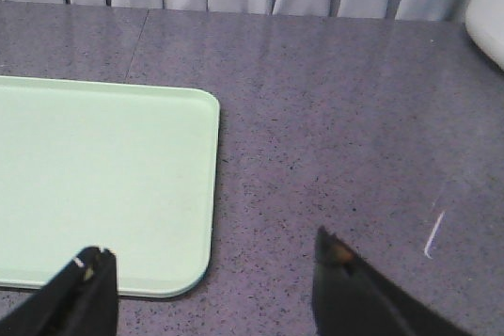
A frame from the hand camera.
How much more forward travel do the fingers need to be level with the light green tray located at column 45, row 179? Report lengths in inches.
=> 11.0 inches.
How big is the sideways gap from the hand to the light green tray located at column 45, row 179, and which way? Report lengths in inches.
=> 5.7 inches left.
